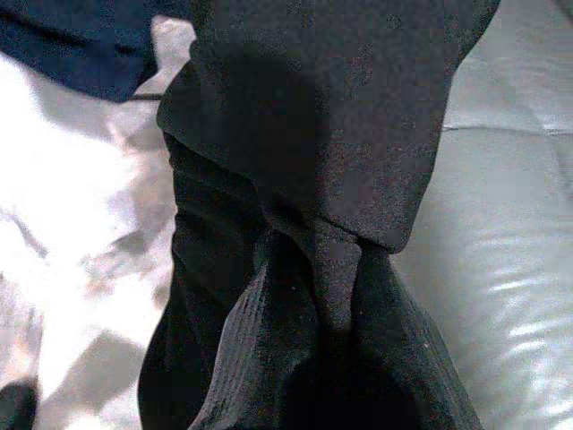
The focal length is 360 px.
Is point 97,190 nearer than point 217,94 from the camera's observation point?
No

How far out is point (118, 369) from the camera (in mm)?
662

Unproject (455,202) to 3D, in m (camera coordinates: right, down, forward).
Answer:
(0.213, -0.012, 0.454)

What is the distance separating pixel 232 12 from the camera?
0.074 metres

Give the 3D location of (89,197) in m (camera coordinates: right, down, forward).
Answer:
(-0.379, -0.026, 0.683)

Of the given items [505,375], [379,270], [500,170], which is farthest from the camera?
[500,170]

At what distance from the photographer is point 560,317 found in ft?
1.247

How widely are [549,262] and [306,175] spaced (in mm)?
459

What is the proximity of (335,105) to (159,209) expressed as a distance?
826 millimetres

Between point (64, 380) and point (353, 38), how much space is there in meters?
0.784

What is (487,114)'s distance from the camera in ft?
1.686

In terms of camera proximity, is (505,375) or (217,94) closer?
(217,94)

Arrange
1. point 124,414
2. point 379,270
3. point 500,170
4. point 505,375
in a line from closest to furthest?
point 379,270, point 505,375, point 500,170, point 124,414

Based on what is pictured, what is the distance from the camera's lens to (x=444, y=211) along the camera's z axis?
0.459 m

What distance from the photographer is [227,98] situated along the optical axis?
0.077m

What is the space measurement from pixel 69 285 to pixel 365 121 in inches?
32.21

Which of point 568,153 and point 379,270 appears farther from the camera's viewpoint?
point 568,153

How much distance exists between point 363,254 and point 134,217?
807 mm

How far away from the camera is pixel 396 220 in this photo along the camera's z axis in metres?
0.071

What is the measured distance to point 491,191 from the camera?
45.1 centimetres

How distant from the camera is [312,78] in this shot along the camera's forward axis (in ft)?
0.217

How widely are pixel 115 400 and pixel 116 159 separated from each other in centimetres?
45.4

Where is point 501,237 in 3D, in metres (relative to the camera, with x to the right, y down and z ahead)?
(0.254, 0.031, 0.423)
